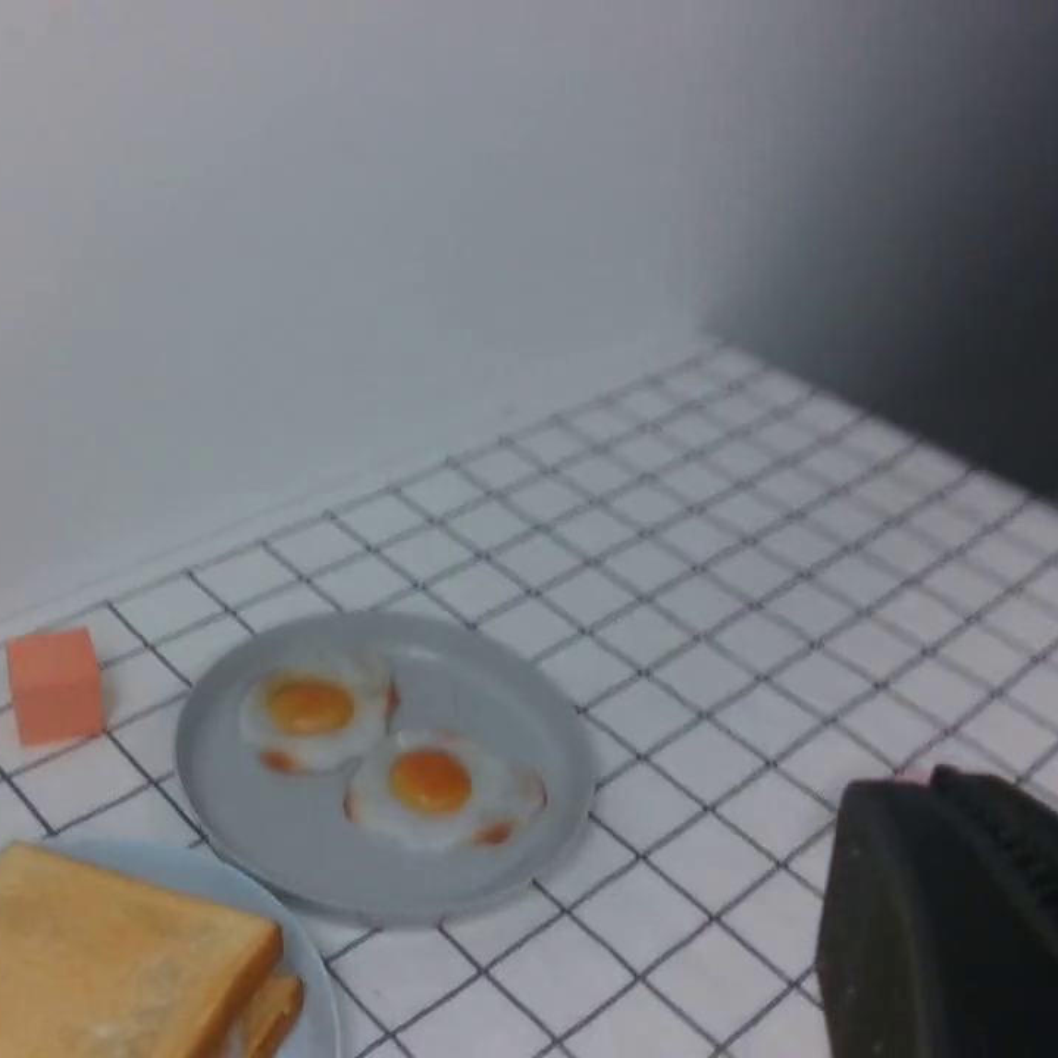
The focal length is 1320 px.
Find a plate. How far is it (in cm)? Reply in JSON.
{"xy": [476, 692], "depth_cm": 64.9}
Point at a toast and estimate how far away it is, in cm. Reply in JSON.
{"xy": [78, 964], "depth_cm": 45.1}
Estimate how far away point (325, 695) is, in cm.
62.4
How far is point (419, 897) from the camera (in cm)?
54.1
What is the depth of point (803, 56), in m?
0.90
